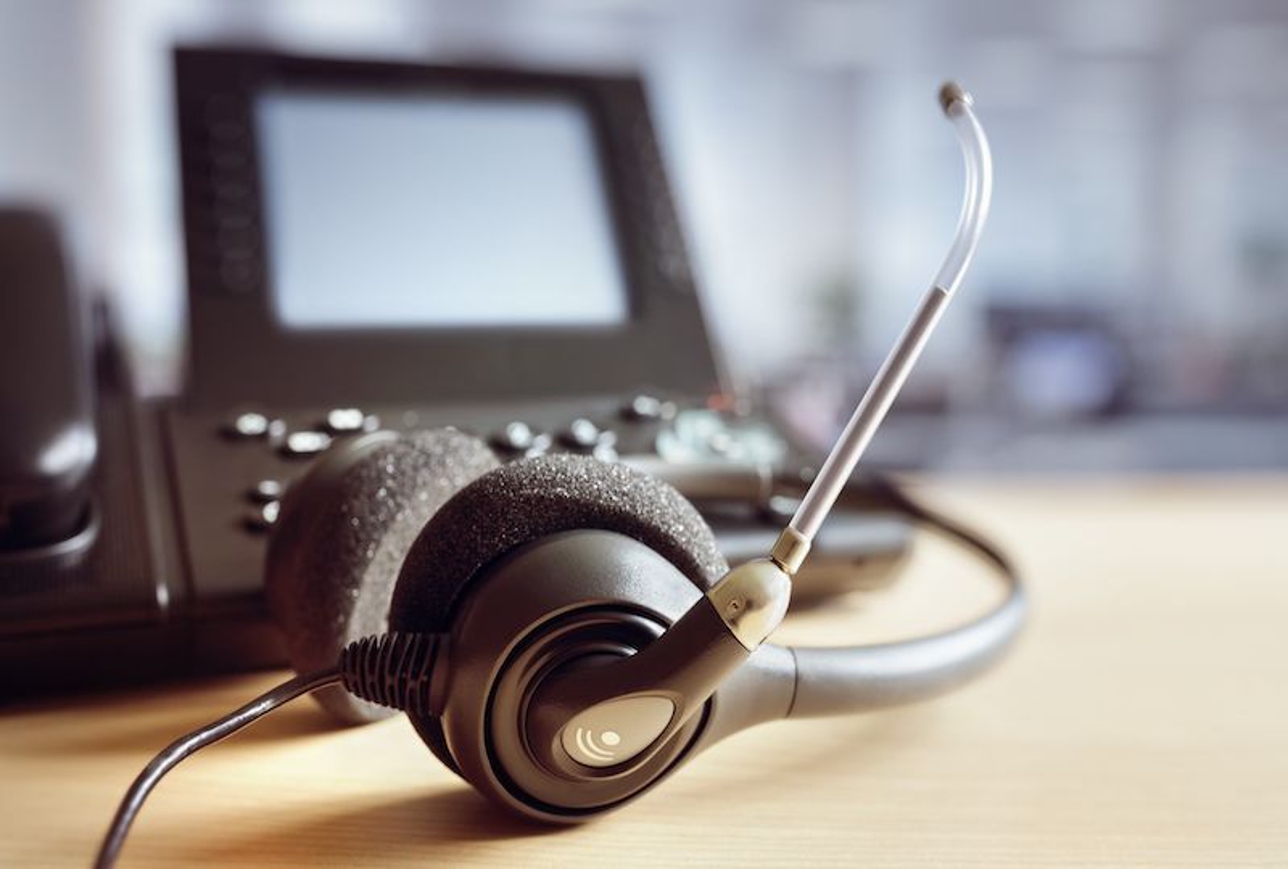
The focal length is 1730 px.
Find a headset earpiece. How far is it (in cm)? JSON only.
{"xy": [590, 572], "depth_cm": 27.3}
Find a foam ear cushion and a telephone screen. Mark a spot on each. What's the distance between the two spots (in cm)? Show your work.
Foam ear cushion: at (538, 517), depth: about 28.2 cm
Telephone screen: at (435, 211), depth: about 48.0 cm
Difference in the image plane: about 8.6 cm
Depth difference = 48.0 - 28.2 = 19.8 cm
Straight-line distance = sqrt(difference in the image plane^2 + depth difference^2) = sqrt(8.6^2 + 19.8^2) = 21.6 cm
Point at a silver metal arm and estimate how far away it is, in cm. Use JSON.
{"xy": [908, 340], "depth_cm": 27.8}
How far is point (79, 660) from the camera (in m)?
0.35
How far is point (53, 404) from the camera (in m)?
0.37
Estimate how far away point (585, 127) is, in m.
0.51
